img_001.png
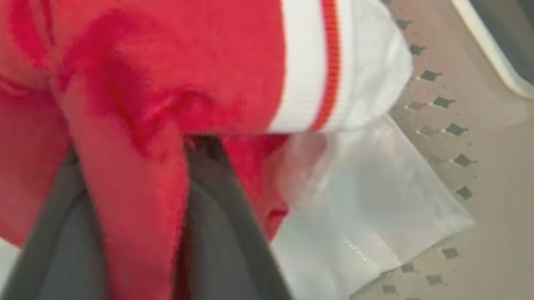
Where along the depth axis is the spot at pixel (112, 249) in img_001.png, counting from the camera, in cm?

~7.5cm

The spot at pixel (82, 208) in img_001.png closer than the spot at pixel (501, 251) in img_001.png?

Yes

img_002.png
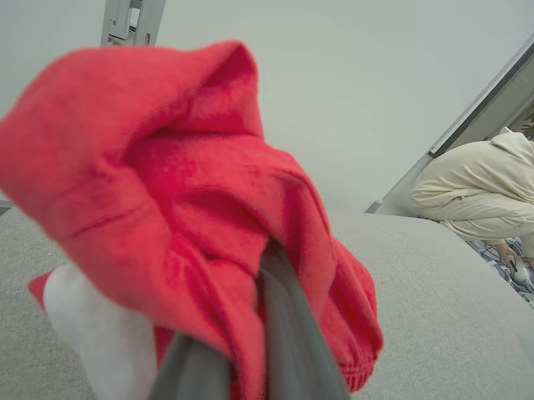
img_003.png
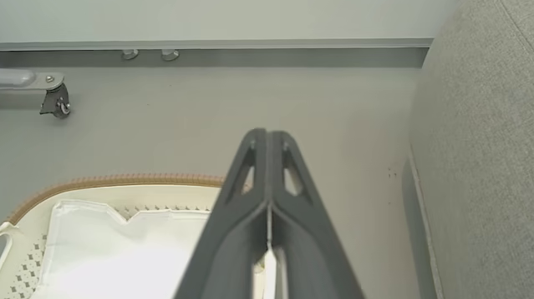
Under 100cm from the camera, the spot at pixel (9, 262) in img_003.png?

Yes

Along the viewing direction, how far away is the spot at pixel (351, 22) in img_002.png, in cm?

~56.9cm

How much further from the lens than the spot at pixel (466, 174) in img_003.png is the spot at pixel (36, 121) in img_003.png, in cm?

~44.0cm

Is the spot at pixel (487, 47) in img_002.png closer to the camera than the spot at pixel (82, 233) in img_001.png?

No

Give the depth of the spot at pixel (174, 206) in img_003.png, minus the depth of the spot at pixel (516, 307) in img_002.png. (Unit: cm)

-15.4cm

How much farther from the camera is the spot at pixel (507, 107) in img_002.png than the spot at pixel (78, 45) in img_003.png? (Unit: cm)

177.2cm

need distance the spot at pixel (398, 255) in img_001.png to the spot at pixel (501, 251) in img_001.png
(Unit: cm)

~4.3cm

